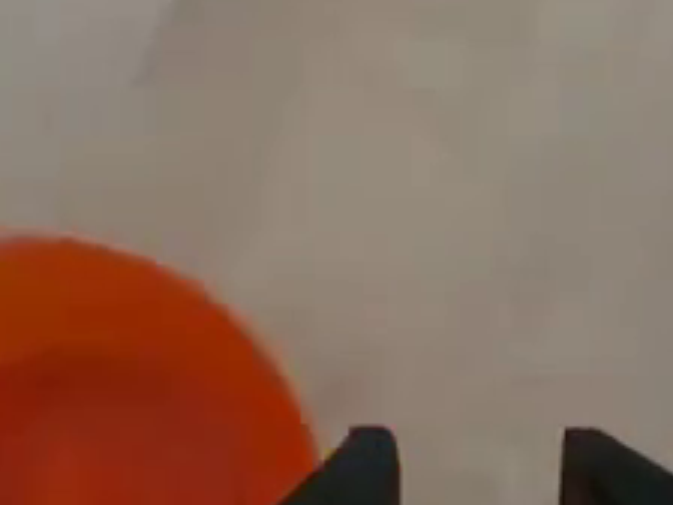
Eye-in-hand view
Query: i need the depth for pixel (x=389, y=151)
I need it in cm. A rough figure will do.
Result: Approximately 25 cm
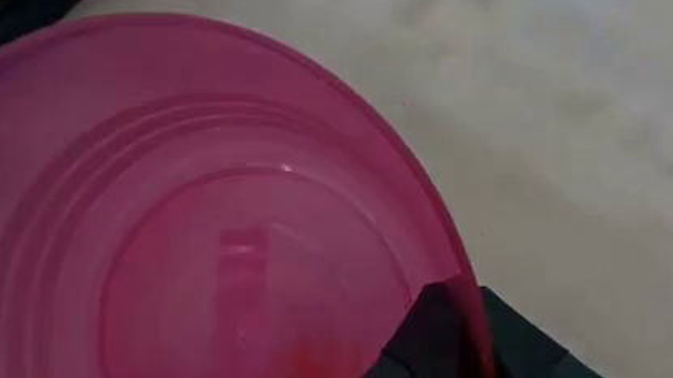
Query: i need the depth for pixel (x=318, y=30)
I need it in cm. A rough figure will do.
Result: Approximately 48 cm
